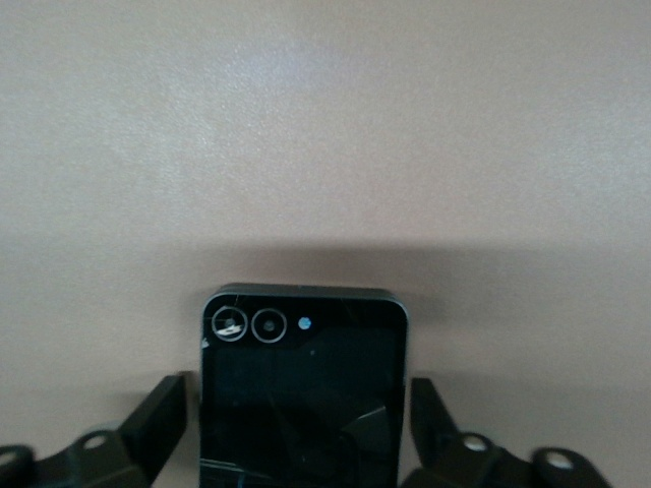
Prompt: Guess how far the small squarish black phone at (x=305, y=357) is from the lens. (Unit: centimeters) Roughly is fine. Answer in a sentence.
Response: Seen from the camera, the small squarish black phone at (x=305, y=357) lies at a depth of 14 centimetres.

